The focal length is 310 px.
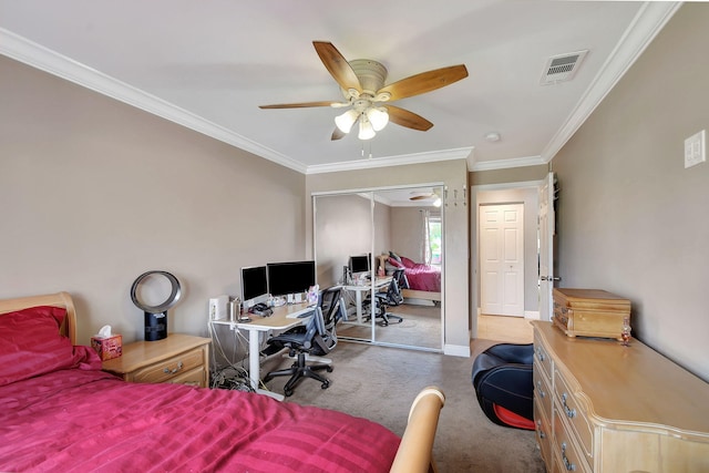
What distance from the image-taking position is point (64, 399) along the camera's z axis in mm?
1366

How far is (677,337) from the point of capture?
4.64ft

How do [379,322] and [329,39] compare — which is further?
[379,322]

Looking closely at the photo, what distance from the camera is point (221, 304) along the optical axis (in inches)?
119

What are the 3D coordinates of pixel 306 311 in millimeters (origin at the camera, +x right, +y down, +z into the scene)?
(-494, 772, 3133)

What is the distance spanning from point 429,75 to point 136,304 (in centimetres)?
256

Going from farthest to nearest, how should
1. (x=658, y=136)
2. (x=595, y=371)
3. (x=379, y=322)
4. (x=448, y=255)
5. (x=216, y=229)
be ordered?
1. (x=379, y=322)
2. (x=448, y=255)
3. (x=216, y=229)
4. (x=658, y=136)
5. (x=595, y=371)

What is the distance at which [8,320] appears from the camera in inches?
61.1

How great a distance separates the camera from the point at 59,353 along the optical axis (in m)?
1.59

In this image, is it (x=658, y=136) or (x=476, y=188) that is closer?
(x=658, y=136)

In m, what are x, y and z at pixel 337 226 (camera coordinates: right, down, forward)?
(-0.26, -0.15, 4.64)

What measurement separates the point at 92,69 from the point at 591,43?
315 cm

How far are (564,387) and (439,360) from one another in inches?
97.6

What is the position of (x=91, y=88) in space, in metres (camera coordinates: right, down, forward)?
(-1.84, -1.04, 2.14)

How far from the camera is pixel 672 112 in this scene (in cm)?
145

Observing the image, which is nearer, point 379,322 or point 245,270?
point 245,270

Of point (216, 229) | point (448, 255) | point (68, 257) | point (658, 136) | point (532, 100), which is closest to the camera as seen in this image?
point (658, 136)

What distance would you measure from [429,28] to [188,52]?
144cm

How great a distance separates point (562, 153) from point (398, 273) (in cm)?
243

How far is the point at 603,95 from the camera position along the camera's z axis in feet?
7.17

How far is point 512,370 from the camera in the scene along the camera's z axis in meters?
2.26

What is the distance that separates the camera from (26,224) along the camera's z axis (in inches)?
72.1

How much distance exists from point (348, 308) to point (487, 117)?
3.11 meters
